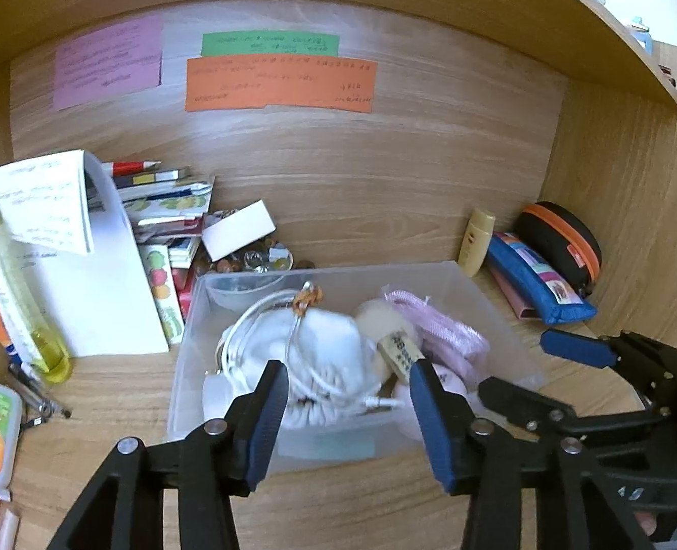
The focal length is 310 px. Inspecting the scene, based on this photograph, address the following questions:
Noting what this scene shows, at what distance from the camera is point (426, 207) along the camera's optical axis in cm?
41.1

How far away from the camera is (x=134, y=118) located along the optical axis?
256 mm

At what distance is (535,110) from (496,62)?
0.340 ft

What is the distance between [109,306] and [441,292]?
13.40 inches

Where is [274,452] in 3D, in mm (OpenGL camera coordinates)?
(-40, -108, -167)

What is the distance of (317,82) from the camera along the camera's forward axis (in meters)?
0.292

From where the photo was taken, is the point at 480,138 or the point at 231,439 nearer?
the point at 231,439

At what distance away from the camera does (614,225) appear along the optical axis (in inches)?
11.81

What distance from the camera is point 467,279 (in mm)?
287

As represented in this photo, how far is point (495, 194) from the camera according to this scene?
0.423 m

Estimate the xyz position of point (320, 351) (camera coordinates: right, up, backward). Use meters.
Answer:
(-0.010, -0.039, -0.159)

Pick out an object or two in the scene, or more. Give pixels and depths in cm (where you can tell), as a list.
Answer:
- green spray bottle (12, 276)
- white cloth pouch (329, 351): 15.8 cm
- clear plastic bin (188, 346)
- white cable (249, 326)

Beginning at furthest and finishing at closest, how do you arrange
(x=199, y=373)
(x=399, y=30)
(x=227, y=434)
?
(x=399, y=30), (x=199, y=373), (x=227, y=434)

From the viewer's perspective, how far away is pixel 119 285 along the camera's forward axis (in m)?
0.227

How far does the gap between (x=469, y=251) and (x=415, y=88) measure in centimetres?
23.8

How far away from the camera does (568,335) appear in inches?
6.46

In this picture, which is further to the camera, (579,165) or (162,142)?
(579,165)

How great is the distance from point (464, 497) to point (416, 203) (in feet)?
1.146
